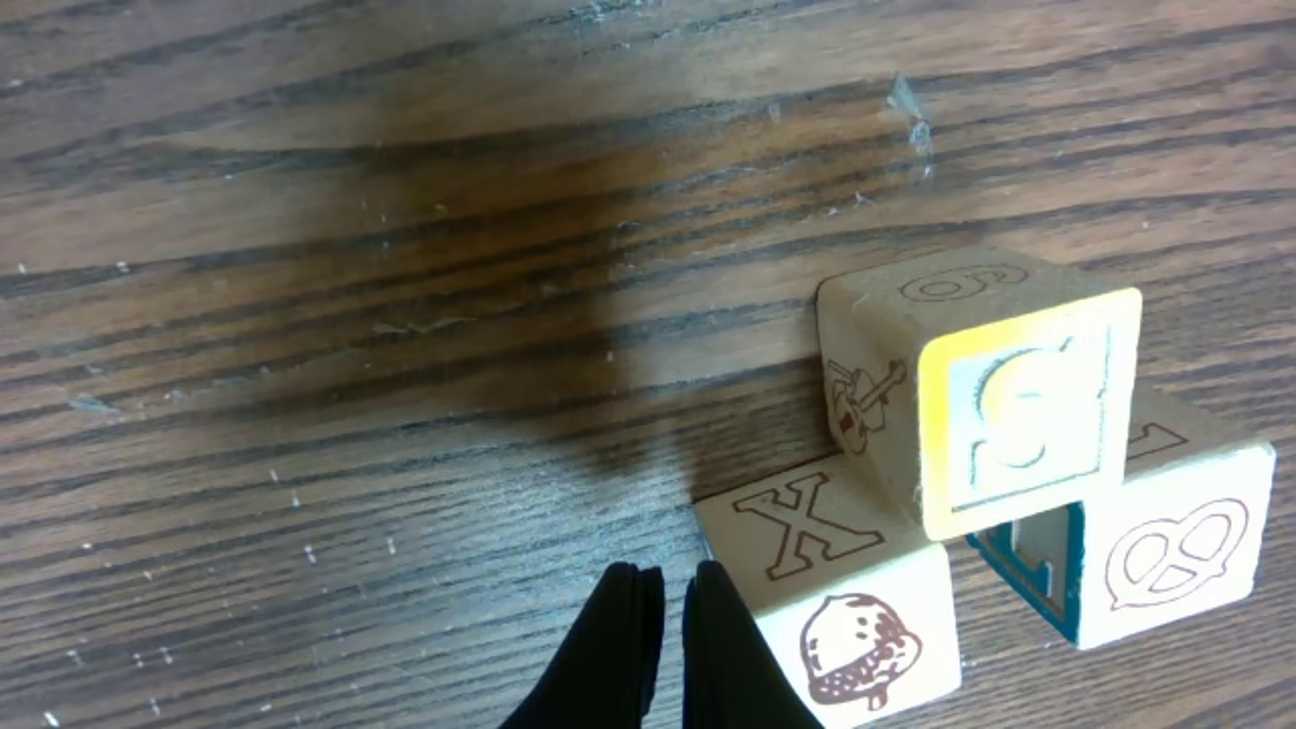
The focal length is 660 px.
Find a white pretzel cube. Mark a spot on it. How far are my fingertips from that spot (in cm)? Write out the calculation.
Where the fingertips would meet: pixel (644, 599), depth ≈ 9.5 cm
White pretzel cube: pixel (1137, 557), depth ≈ 9.7 cm
Forward = object depth − fingertip depth = 9.7 − 9.5 = 0.2 cm
Right of the fingertips ≈ 7.3 cm
Down from the fingertips ≈ -0.5 cm
Straight-line distance = √(forward² + right² + down²) = √(0.2² + 7.3² + (-0.5)²) = 7.3 cm
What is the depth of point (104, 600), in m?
0.105
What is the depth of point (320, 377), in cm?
9.9
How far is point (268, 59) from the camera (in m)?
0.083
